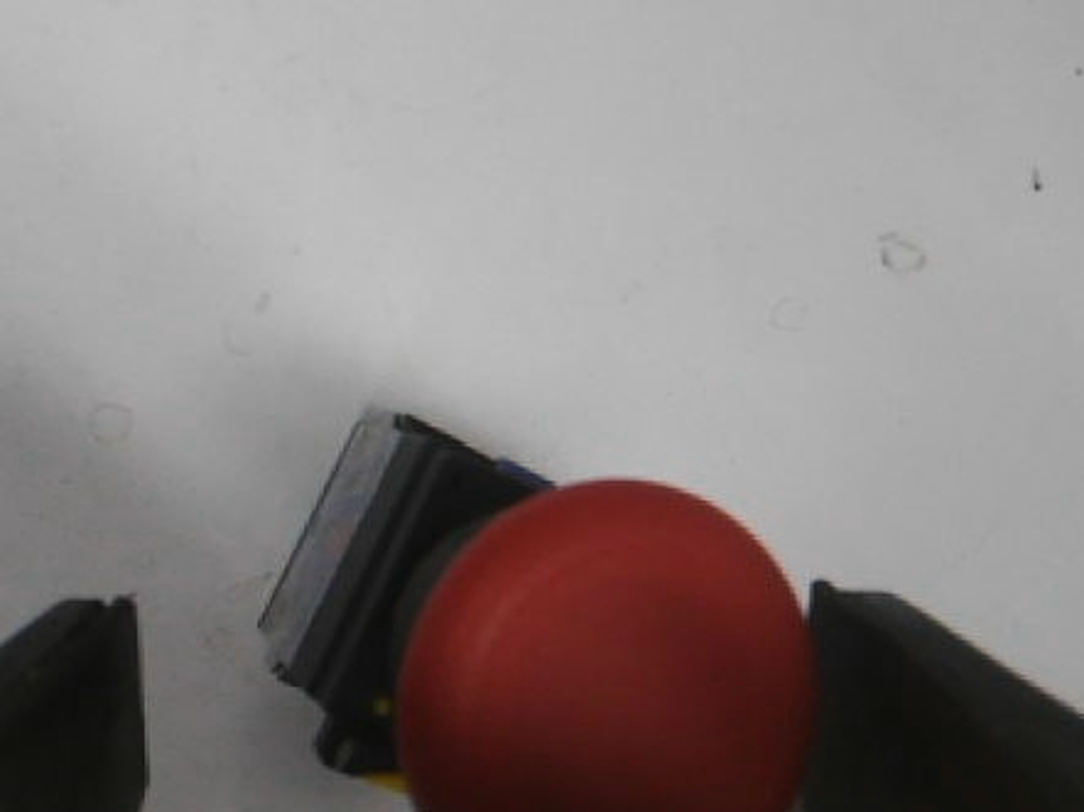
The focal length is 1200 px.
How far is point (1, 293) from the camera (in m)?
0.158
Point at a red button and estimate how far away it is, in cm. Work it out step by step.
Position in the image: (609, 673)
Endpoints: (400, 705), (813, 705)
Size in pixels = 813 - 400 = 413 px
Actual size ≈ 3.8 cm
Distance = focal length · actual size / size in pixels = 1200 · 3.8 / 413 = 11.0 cm
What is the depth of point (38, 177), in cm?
15.9
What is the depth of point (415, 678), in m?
0.101
